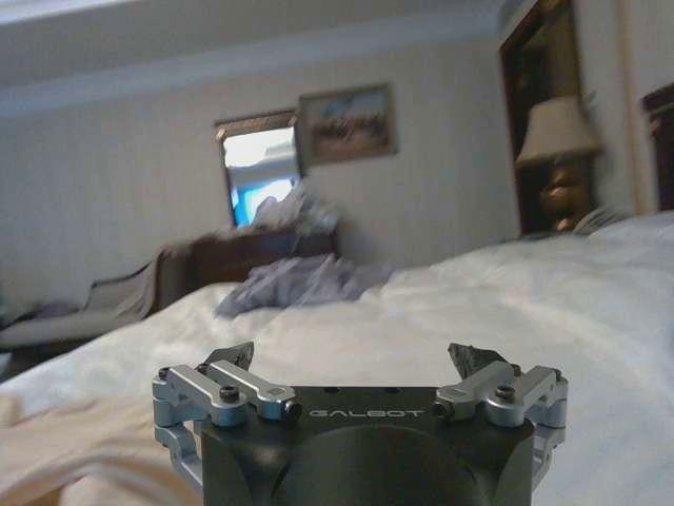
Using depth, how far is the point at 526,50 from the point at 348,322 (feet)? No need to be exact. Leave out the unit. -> 11
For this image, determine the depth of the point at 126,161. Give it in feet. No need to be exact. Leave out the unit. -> 12
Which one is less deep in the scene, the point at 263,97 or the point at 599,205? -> point at 599,205
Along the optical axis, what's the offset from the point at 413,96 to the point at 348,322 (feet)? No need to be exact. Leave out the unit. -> -9
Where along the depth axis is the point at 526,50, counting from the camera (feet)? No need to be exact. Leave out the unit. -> 11
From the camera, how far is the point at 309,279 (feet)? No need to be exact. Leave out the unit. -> 4
